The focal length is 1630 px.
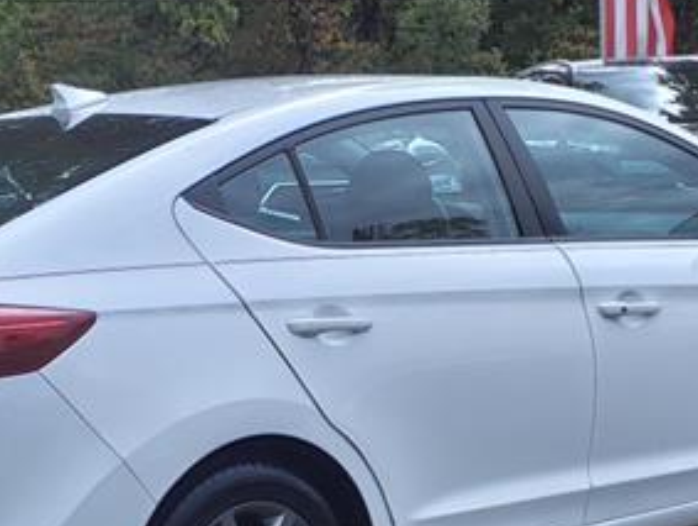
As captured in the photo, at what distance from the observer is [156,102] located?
471 cm

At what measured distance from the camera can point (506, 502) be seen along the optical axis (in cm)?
439

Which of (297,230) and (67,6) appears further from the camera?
(67,6)

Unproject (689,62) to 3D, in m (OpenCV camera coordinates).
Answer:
(2.53, -1.48, 12.39)

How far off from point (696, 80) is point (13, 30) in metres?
42.9

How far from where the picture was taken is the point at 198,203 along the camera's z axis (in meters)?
4.00

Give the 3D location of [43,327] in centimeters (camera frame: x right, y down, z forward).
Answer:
(-67, 14, 353)

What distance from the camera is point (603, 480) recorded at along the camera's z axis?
464 centimetres

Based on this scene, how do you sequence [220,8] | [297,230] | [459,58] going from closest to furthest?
[297,230] < [220,8] < [459,58]

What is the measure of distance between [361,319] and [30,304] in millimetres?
903

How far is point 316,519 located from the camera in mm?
3957

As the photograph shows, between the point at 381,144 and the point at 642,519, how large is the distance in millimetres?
1358

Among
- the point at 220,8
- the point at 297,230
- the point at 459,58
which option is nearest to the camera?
the point at 297,230

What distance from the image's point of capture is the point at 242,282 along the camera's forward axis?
392cm

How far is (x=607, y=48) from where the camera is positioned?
15951mm

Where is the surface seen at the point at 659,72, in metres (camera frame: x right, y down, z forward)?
(2.26, -1.38, 12.11)

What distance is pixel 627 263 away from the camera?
475cm

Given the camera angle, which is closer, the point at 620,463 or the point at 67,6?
the point at 620,463

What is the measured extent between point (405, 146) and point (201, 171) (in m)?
0.71

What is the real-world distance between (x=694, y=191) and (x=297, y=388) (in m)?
1.82

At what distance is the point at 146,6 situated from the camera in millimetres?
46286

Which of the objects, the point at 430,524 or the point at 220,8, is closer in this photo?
the point at 430,524

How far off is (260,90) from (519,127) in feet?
2.48
